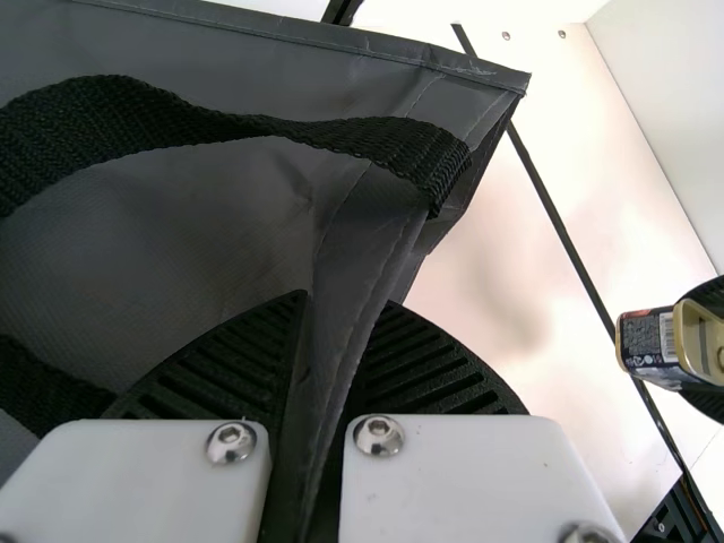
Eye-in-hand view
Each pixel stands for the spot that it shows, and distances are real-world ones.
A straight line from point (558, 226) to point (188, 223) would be 17.4 in long.
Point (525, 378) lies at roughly 17.0 in from the camera.
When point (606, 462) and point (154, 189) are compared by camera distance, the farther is point (606, 462).
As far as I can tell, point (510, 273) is 18.4 in from the camera.
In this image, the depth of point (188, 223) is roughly 8.9 in.
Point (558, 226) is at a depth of 20.7 in.
